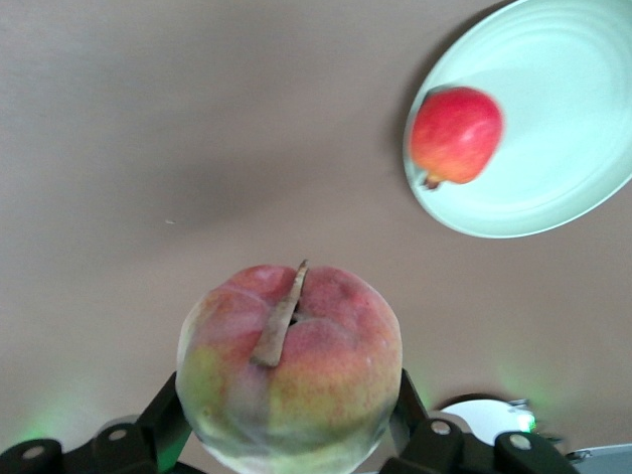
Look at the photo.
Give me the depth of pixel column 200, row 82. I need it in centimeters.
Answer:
34.7 cm
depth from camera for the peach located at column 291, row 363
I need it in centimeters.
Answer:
11.5 cm
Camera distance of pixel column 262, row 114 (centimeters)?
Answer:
36.3 cm
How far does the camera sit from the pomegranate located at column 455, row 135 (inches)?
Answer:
11.8 in
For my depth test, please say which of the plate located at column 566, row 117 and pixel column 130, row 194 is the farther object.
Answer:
pixel column 130, row 194
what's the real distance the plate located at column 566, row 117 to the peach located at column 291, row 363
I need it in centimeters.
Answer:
36.6 cm
